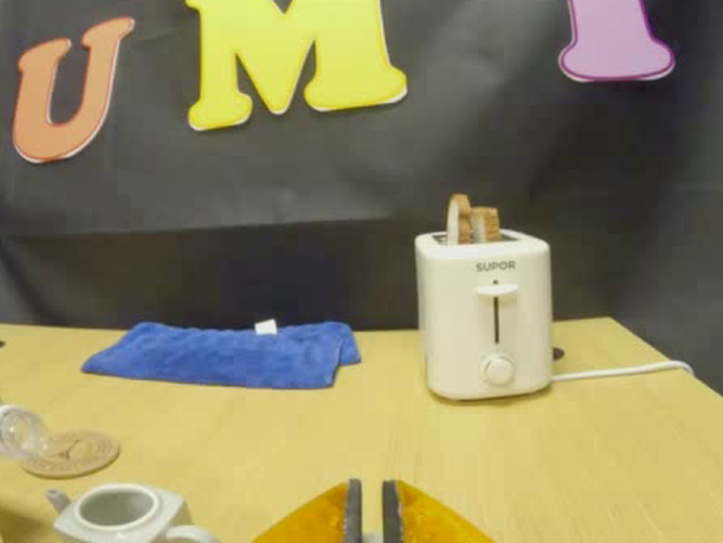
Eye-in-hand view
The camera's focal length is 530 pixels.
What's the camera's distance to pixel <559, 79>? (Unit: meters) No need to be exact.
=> approx. 0.64 metres
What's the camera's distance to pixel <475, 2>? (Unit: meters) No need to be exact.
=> approx. 0.65 metres
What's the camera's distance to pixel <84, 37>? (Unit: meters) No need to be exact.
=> approx. 0.89 metres
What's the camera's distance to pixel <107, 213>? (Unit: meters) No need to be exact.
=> approx. 0.89 metres
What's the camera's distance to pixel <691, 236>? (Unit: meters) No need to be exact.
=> approx. 0.63 metres
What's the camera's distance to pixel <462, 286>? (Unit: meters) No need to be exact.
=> approx. 0.49 metres
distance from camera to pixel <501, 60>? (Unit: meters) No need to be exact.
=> approx. 0.65 metres
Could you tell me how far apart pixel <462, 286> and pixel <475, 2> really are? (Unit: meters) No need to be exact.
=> approx. 0.49 metres
